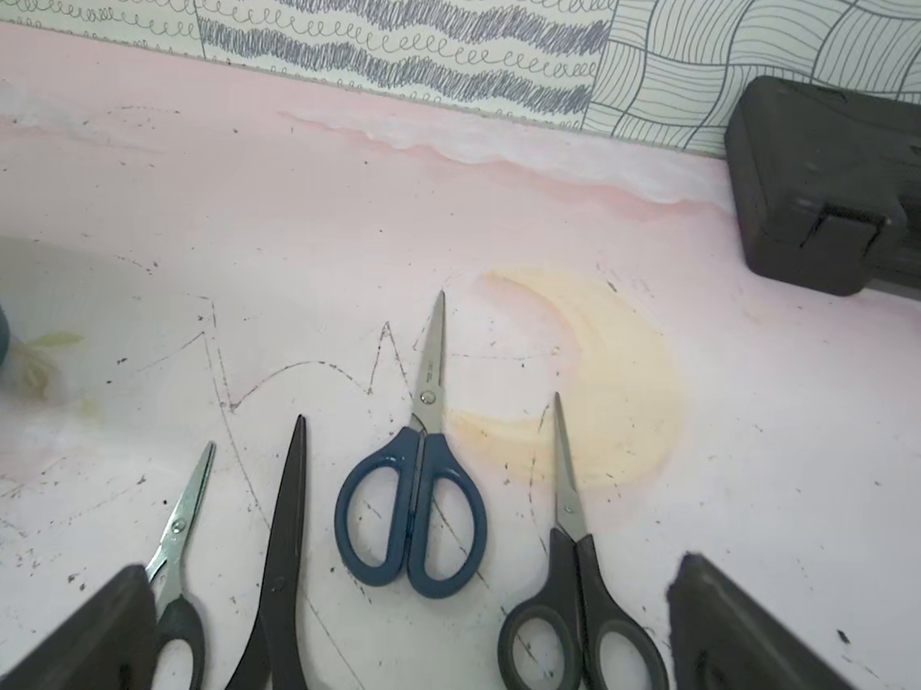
**What is the separation between the fingertips and the scissors at pixel (x=416, y=455)? Roughly is fine.**
17 cm

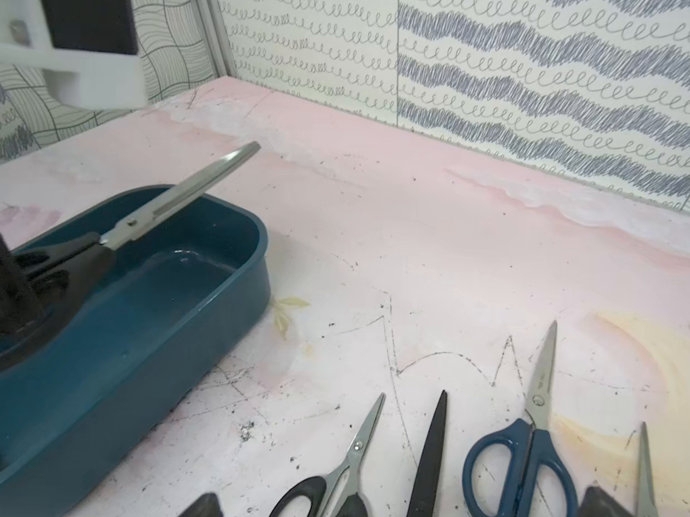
**What is the separation between the fingertips and the scissors at pixel (x=529, y=441)? Roughly is fine.**
18 cm

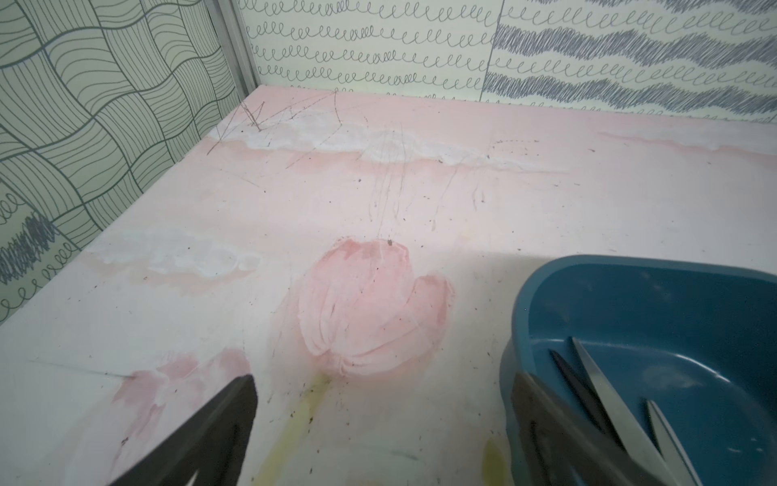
**What is the separation between the fingertips and the scissors at pixel (x=665, y=461)? Roughly is fine.**
16 cm

